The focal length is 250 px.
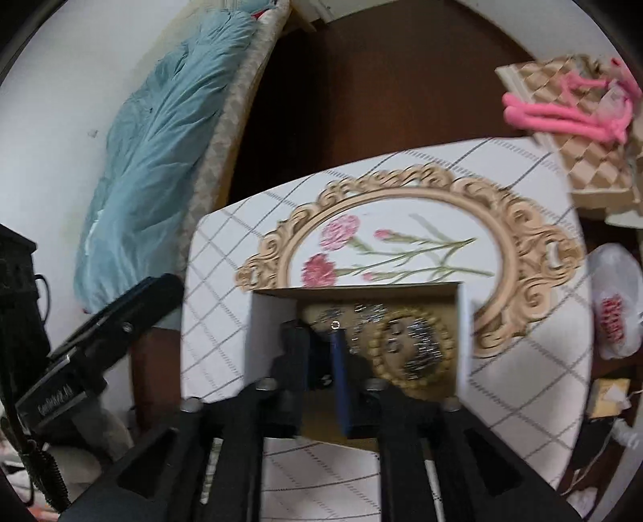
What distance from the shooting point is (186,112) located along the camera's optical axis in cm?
43.1

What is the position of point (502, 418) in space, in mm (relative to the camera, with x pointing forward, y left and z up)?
(143, -160, -127)

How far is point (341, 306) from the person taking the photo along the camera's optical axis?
0.244 m

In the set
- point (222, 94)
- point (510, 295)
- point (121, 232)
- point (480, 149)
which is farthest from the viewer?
point (222, 94)

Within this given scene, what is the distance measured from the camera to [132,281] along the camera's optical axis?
0.344m

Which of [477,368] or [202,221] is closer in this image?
[477,368]

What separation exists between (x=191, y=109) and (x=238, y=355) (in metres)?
0.555

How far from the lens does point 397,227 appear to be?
0.232m

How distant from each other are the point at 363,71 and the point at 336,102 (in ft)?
0.814

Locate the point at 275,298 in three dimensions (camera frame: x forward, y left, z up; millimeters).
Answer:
(241, 43, -25)

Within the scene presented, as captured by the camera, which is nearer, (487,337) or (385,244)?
(487,337)

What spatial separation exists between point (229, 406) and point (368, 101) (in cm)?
109.9

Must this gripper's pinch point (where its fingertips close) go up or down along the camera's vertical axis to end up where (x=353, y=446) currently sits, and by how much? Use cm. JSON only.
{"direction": "down", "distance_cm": 8.8}

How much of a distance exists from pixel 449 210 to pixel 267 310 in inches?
7.84

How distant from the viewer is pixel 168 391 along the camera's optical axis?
1.205m

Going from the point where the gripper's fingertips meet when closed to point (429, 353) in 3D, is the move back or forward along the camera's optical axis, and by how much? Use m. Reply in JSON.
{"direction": "forward", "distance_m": 0.060}

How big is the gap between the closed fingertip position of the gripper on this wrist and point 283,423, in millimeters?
60

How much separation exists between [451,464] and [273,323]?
0.208m

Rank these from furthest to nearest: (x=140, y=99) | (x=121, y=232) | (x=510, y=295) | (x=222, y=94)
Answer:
1. (x=140, y=99)
2. (x=222, y=94)
3. (x=121, y=232)
4. (x=510, y=295)

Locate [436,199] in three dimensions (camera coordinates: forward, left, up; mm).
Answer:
(216, -114, 72)

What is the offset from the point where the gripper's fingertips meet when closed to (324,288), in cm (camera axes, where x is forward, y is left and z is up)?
(5.2, -0.2, 2.5)

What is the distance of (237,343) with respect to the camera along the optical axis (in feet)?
1.026

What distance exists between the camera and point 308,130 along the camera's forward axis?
3.165 feet

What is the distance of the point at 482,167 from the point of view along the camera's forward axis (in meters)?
0.193

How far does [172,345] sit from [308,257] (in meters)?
1.359

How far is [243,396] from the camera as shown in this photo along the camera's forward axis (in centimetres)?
7.7

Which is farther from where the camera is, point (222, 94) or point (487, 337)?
point (222, 94)
